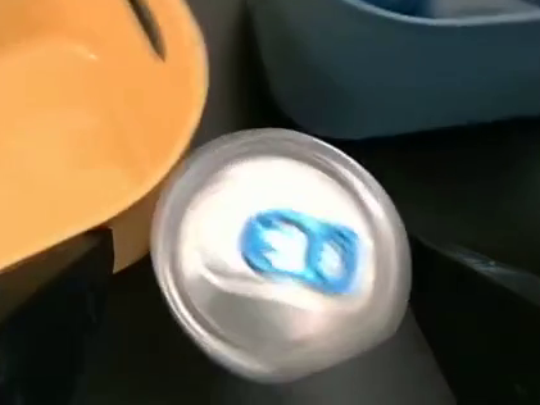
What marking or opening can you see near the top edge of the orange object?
A dark, elongated slot
The distance from the gripper fingertips to the spot at column 276, row 249 is what?
It's 1.7 centimetres.
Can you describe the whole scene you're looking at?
I'm looking at the top of a drink can, silver with a blue pull tab, standing in the middle of the view. An orange container is to its left and a blue-grey one is behind it. The surface around them is dark, and the picture is a bit blurry.
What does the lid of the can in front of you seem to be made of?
Shiny metal
